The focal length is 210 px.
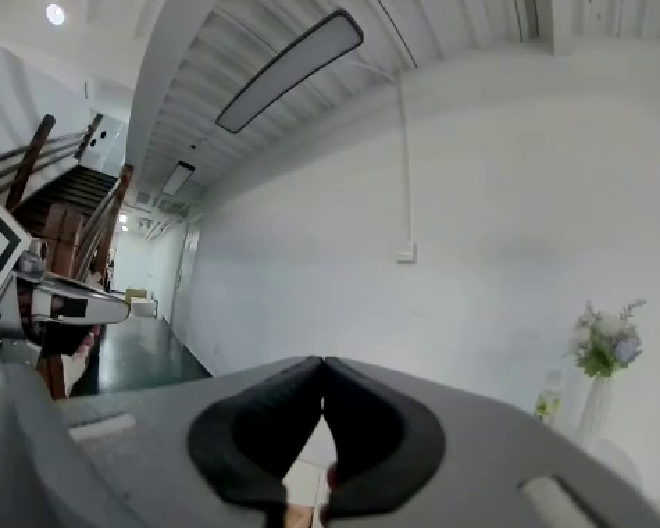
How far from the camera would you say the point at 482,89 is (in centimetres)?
76.8

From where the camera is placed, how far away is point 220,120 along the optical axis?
4.111 feet

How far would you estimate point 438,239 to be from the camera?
0.849m

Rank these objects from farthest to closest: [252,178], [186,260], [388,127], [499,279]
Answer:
[186,260], [252,178], [388,127], [499,279]

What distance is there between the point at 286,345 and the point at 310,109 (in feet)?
6.166

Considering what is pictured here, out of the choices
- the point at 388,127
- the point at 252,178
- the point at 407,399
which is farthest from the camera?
the point at 252,178

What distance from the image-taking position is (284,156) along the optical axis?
5.808 ft

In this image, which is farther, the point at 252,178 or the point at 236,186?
the point at 236,186

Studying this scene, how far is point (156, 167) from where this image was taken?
2511mm

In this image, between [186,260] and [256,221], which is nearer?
[256,221]

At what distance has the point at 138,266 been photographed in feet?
14.477

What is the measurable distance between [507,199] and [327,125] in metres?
1.378

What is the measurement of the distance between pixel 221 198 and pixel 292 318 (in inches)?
85.74

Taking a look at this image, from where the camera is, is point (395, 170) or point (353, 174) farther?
point (353, 174)

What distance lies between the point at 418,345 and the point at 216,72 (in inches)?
88.37

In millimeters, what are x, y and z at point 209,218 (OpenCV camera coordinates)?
(-1766, -652, 2761)

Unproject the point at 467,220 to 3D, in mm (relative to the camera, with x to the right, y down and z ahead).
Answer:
(577, -179, 782)

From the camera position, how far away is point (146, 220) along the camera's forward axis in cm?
439.1

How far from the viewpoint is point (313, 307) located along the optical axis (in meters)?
1.218

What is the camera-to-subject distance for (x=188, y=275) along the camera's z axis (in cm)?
296.2

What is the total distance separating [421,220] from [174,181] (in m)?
2.999

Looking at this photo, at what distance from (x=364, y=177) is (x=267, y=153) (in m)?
1.384

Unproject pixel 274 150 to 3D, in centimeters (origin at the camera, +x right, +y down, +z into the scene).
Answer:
(-56.2, -115.2, 192.6)
